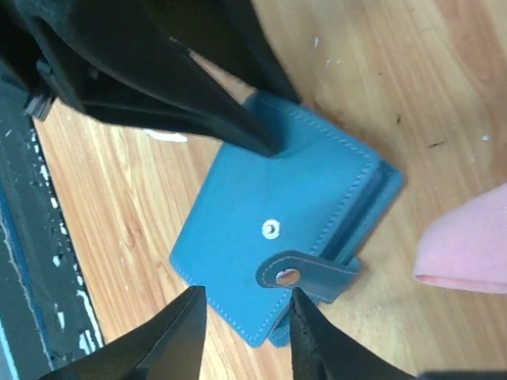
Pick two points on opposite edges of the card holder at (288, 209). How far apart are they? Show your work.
True span ≈ 10.4 cm
Opposite edges: (228, 323), (334, 126)
Span in pixels = √((334 - 228)² + (323 - 126)²) = 224 px
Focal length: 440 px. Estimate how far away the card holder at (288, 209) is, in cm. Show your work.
Depth = focal length · true span / span in pixels = 440 · 10.4 / 224 = 20.4 cm
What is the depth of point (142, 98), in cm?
16.5
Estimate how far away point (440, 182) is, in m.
0.174
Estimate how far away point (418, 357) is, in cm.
18.8
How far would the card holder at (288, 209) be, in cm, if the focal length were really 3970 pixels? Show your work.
Depth = focal length · true span / span in pixels = 3970 · 10.4 / 224 = 184.3 cm
